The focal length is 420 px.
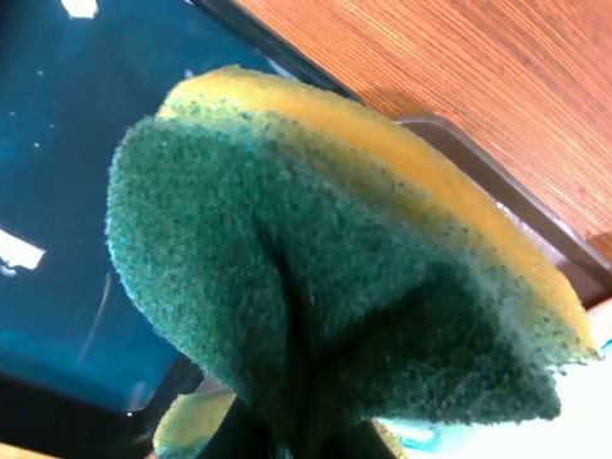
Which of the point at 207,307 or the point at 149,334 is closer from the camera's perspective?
the point at 207,307

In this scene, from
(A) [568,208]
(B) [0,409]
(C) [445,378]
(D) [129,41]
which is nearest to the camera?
(C) [445,378]

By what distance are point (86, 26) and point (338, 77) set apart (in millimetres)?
129

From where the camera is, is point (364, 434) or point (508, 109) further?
point (508, 109)

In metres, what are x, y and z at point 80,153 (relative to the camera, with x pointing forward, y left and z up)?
(0.217, 0.120, 0.040)

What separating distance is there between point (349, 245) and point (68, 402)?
0.29 meters

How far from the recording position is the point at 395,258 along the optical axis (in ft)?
0.20

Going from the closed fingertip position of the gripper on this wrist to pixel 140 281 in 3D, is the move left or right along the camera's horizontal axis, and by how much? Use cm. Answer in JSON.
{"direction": "left", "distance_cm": 2.9}

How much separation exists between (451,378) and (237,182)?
4.4 centimetres

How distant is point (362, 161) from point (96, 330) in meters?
0.25

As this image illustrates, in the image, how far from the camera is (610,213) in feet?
1.00

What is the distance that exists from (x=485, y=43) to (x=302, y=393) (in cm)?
23.9

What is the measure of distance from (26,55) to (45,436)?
0.23 metres

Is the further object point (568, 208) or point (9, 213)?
point (568, 208)

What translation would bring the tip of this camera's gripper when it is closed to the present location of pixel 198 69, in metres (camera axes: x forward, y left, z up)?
(0.117, 0.053, 0.116)

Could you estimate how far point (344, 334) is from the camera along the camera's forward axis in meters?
0.07

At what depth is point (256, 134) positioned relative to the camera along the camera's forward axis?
0.07 meters

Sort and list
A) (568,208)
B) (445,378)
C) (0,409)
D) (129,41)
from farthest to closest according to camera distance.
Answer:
(568,208) > (0,409) > (129,41) > (445,378)

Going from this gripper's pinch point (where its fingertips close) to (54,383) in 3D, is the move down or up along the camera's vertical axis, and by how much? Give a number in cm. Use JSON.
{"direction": "down", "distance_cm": 6.8}

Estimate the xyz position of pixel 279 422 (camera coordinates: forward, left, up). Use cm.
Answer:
(6.4, 0.4, -3.0)

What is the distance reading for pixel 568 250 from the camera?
0.992ft

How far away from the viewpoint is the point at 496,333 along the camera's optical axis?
0.188ft

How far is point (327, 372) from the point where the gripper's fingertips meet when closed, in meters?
0.03

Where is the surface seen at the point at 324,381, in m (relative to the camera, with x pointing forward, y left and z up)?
(0.069, -0.003, -0.025)

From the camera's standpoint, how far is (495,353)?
0.06m

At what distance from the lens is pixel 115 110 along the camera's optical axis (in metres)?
0.21

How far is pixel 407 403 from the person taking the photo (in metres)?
0.06
